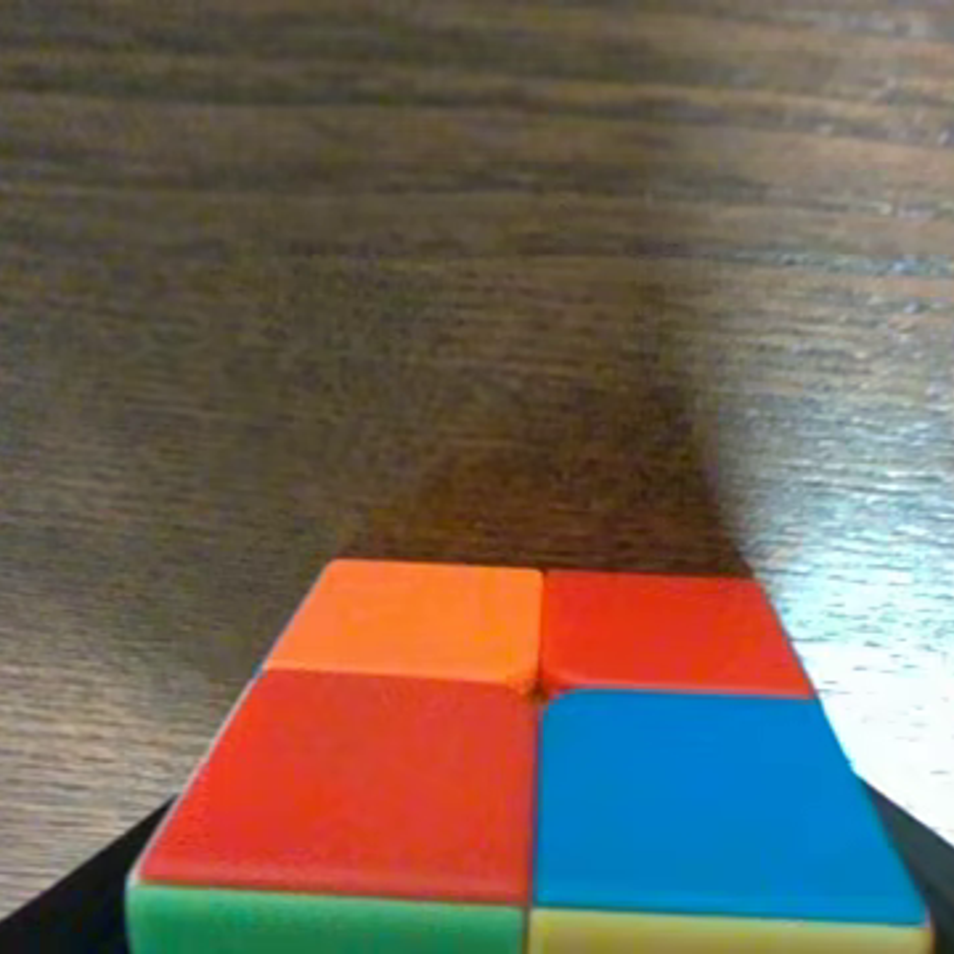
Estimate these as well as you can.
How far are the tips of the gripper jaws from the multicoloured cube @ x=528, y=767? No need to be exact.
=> approximately 3 centimetres
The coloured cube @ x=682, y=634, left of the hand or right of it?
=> right
